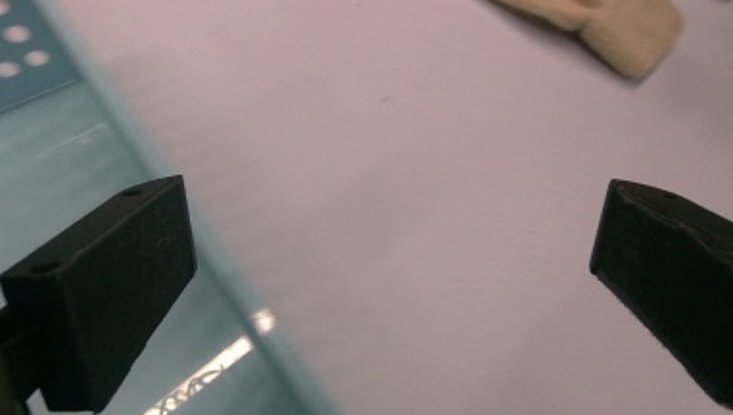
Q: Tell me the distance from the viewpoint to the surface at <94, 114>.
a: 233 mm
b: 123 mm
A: a
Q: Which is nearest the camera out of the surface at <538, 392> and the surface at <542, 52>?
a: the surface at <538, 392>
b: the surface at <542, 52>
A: a
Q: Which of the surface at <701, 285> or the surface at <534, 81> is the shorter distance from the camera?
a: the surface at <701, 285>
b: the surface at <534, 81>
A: a
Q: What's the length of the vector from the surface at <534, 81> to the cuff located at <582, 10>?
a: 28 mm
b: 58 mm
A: b
